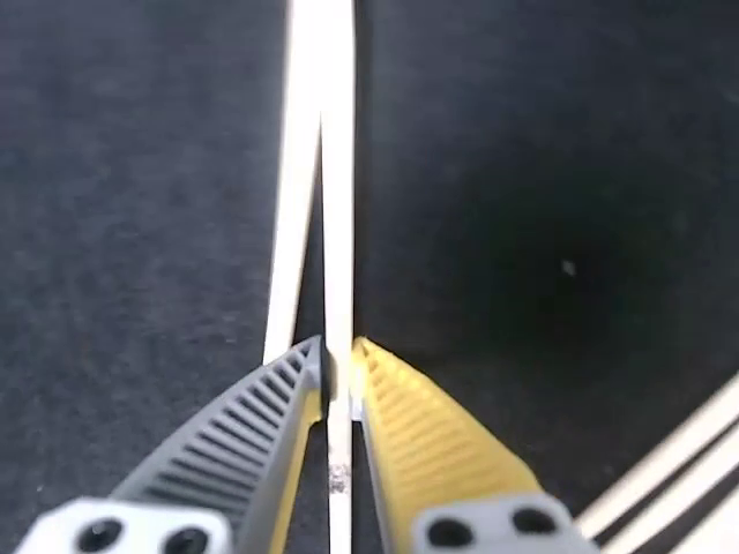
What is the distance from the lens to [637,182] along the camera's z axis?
0.328 ft

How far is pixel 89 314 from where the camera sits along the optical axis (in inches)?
4.45

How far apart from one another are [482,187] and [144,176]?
65 millimetres

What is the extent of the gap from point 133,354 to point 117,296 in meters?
0.01

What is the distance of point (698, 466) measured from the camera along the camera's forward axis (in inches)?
5.05

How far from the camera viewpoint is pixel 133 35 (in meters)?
0.09

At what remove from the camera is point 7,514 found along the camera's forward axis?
137mm

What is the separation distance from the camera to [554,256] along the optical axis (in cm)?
10.7

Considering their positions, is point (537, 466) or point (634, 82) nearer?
point (634, 82)

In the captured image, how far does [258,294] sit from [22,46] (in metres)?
0.06

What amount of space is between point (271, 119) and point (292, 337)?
1.81 inches

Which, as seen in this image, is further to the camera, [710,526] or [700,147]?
[710,526]

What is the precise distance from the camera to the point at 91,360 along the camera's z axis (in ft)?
0.39

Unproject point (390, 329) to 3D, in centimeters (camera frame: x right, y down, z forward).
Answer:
(0.5, 1.2, 11.4)

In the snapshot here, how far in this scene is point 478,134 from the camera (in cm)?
9.7

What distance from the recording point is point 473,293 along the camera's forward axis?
4.34 inches

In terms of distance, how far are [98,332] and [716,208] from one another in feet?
0.43

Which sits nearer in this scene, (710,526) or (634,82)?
(634,82)

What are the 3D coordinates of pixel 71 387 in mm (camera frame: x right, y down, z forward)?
(-69, 26, 121)

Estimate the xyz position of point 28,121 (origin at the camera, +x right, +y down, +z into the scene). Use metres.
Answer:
(-0.063, -0.029, 0.096)

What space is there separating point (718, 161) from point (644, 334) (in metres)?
0.04
